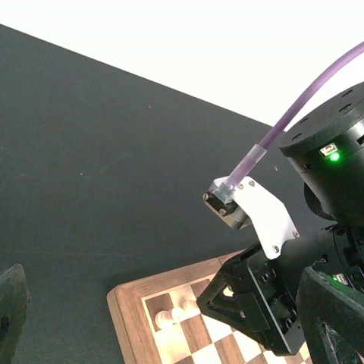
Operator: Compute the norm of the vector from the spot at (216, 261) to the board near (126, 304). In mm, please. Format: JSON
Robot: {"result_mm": 132}
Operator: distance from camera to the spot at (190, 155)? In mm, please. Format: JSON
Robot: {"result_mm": 504}
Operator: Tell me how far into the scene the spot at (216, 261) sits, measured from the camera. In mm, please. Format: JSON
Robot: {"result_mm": 368}
